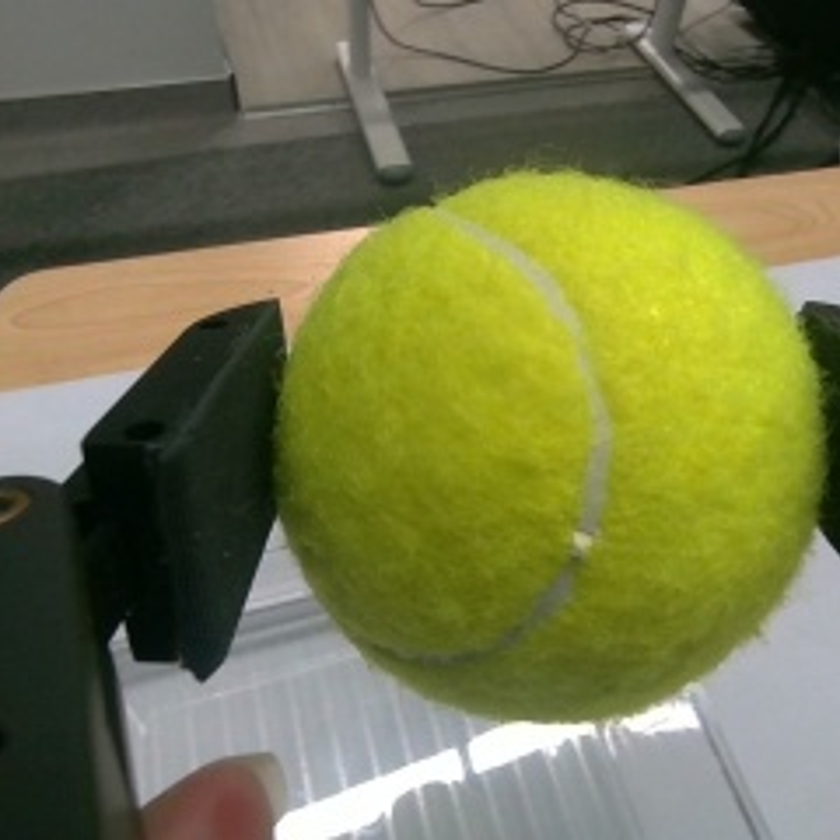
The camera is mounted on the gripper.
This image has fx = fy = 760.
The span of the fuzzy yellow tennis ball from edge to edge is 2.6 in.
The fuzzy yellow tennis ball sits 3.1 in from the camera.
